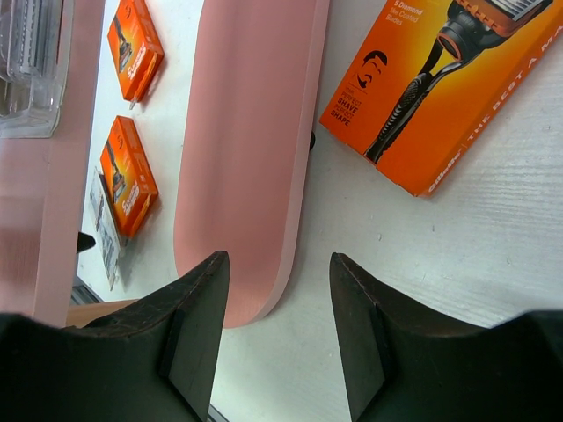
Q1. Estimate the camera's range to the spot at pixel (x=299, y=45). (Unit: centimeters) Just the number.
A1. 27.8

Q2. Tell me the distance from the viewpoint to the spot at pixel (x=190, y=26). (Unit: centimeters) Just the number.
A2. 46.2

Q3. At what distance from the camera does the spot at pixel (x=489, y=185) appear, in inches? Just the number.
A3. 7.9

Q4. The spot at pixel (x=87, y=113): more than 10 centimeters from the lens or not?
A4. yes

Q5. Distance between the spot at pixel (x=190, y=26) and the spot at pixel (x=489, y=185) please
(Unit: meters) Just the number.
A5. 0.426

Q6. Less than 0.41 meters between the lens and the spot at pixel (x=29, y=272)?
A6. yes

